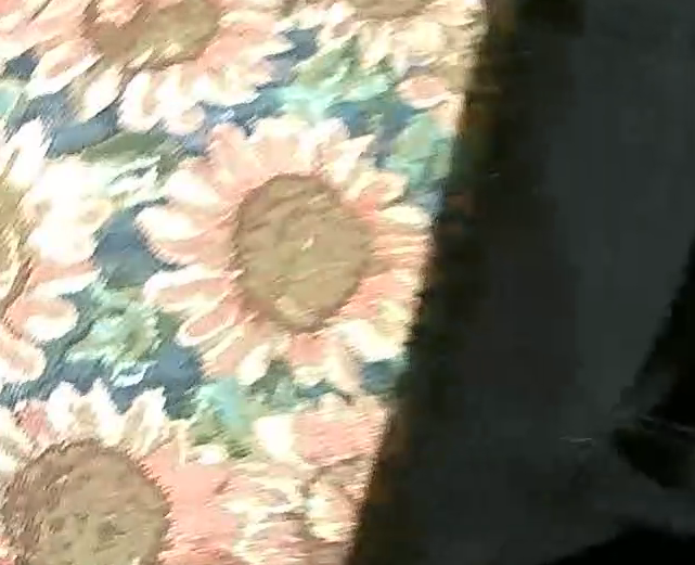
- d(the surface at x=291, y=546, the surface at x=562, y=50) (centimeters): 19.5
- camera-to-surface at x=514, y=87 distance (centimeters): 22.9
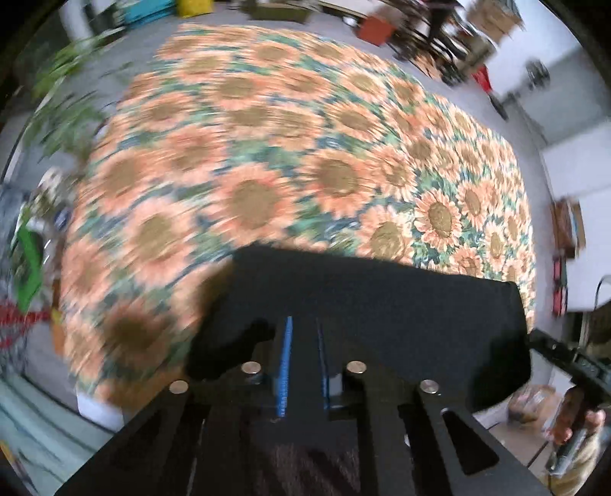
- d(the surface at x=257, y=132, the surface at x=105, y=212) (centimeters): 18.8
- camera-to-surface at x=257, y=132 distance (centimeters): 22.7
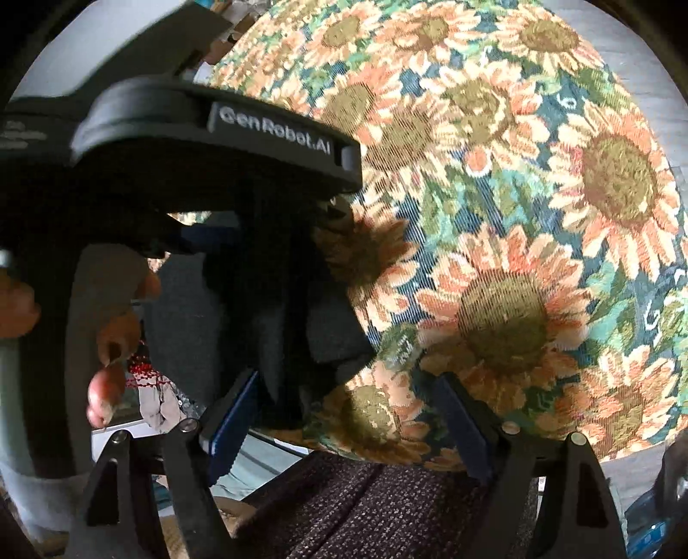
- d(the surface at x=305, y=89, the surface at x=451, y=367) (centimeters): 22.4
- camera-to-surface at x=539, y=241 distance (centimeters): 8.8
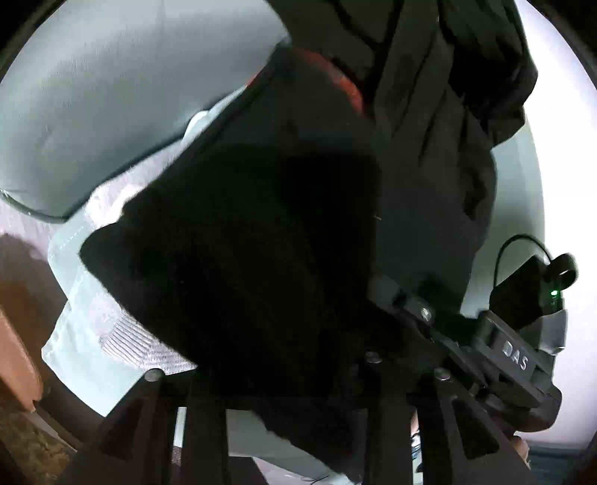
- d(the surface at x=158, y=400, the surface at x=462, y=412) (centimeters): 10.0
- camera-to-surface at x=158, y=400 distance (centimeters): 5.5
